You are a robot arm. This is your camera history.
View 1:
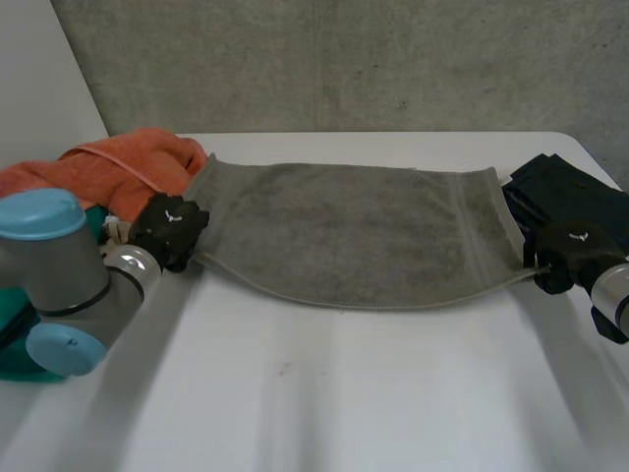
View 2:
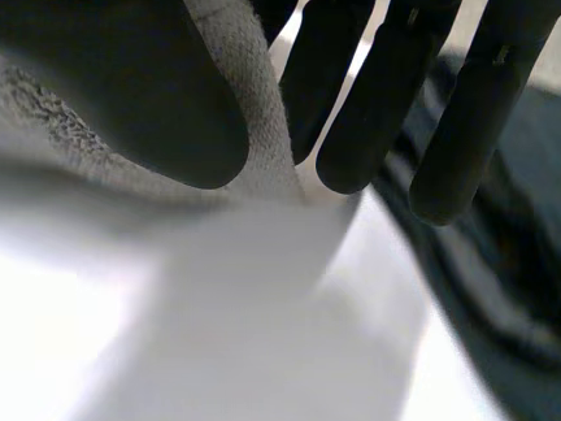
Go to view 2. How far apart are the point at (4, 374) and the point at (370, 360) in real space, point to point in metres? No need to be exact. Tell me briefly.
roughly 0.11 m
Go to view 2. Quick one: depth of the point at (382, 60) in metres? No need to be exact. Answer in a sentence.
That's 0.13 m.
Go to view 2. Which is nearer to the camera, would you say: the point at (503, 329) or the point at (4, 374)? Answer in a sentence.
The point at (4, 374) is nearer.
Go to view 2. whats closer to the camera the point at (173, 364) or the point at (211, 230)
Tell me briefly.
Looks like the point at (173, 364).
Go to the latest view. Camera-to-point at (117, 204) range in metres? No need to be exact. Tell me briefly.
Roughly 0.19 m from the viewpoint.
